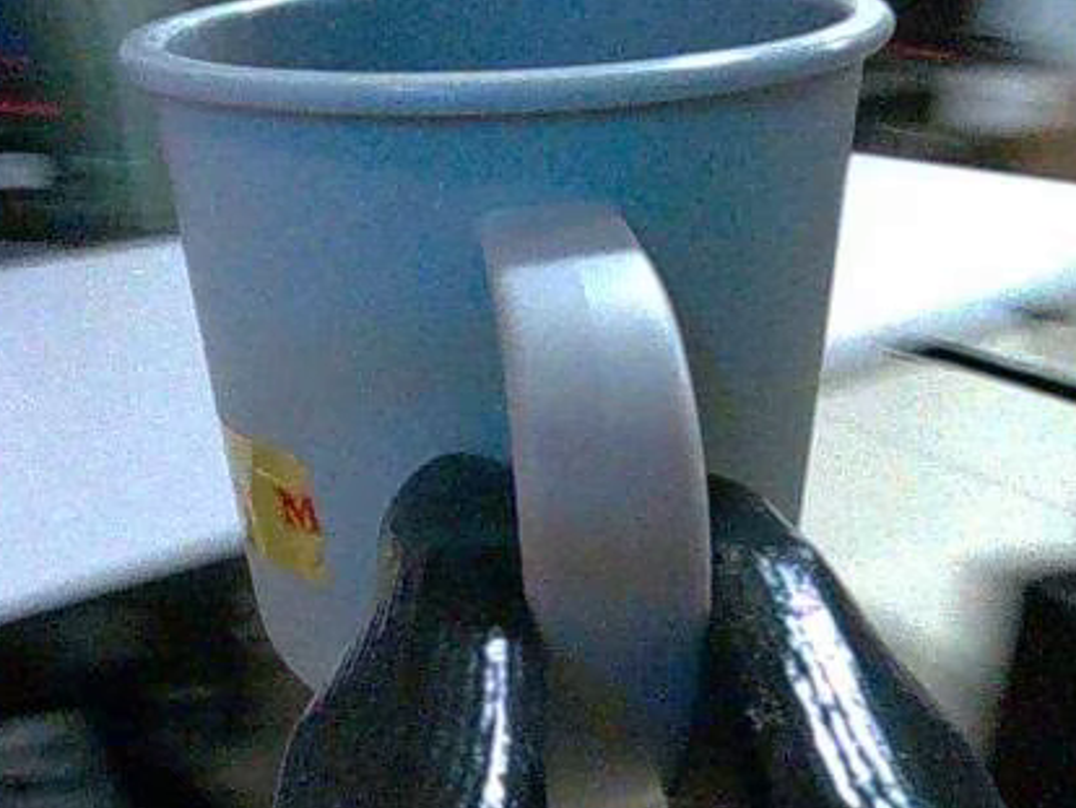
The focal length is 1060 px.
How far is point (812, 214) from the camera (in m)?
0.104
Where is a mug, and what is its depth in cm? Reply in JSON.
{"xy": [510, 219], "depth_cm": 8.2}
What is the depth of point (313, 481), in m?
0.112
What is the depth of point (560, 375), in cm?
6.7
